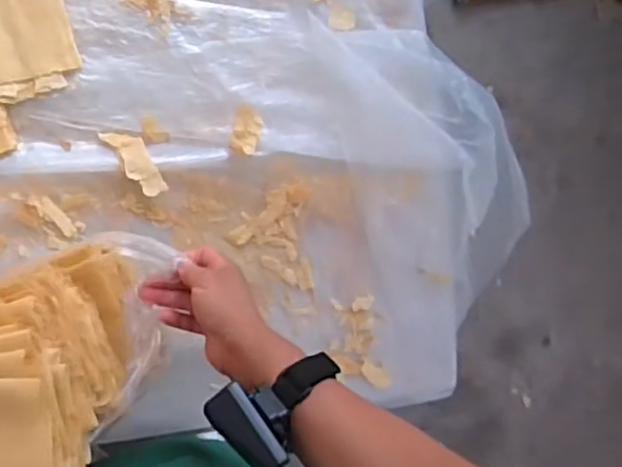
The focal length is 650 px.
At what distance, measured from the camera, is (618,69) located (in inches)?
61.40

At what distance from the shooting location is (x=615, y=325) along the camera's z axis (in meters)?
1.592

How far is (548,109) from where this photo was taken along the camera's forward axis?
1.504 metres

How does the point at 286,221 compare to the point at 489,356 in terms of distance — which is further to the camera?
the point at 489,356

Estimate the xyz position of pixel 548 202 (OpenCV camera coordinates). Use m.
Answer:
(0.505, -0.072, 1.523)

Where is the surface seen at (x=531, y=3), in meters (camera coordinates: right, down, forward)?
(0.465, -0.499, 1.479)

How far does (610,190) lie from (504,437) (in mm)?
583

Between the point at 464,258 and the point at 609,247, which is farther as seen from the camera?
the point at 609,247

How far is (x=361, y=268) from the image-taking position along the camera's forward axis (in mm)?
851

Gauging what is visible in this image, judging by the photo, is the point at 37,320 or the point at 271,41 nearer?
the point at 37,320

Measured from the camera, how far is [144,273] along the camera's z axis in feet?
2.013

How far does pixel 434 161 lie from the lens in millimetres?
843

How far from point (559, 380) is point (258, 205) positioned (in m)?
1.001

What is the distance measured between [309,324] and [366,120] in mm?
263

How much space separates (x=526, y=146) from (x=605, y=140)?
0.550 feet

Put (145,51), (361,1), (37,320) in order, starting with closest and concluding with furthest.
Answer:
1. (37,320)
2. (145,51)
3. (361,1)

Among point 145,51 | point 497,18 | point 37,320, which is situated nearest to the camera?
point 37,320

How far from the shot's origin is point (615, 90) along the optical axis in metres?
1.550

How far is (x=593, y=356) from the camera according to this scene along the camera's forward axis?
157.5cm

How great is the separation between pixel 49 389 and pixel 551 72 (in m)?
1.363

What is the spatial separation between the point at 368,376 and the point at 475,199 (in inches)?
10.08

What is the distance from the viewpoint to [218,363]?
0.552m

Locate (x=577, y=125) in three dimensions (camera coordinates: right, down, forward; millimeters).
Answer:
(562, -237, 1510)
